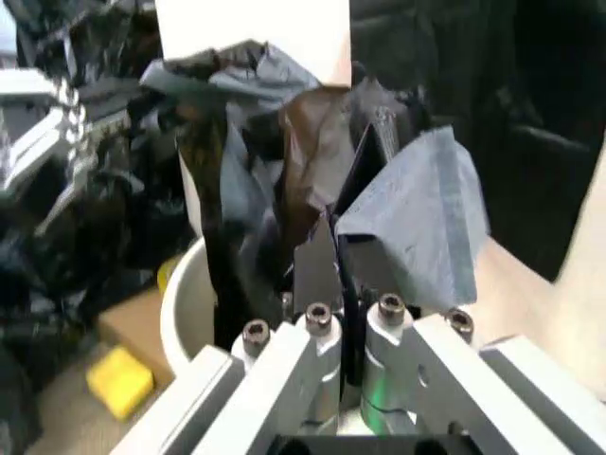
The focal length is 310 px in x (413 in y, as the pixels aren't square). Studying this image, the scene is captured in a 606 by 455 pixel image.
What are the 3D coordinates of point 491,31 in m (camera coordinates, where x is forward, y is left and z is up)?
(0.334, -0.211, 0.163)

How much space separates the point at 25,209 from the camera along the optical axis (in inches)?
7.65

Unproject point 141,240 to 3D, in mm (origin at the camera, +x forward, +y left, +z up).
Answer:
(659, 340, -17)

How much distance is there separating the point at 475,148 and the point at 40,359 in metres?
0.753

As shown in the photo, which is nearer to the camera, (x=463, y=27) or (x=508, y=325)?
(x=463, y=27)

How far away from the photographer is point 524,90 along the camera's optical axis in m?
0.320

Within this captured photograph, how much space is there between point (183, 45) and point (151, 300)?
0.395 m

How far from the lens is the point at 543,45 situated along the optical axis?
0.299 m

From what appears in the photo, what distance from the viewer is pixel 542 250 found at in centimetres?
33.5

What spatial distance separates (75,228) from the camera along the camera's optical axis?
60.3 centimetres

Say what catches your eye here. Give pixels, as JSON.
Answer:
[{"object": "garbage bag", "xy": [406, 217]}]

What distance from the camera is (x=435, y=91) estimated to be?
37.2 centimetres

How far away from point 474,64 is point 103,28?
74.9 cm

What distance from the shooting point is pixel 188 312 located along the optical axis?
0.915 feet

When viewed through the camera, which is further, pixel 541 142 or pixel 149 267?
pixel 149 267

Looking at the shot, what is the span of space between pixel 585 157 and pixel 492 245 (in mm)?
154

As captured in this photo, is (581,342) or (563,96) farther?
(581,342)

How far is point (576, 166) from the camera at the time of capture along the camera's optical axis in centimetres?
29.5
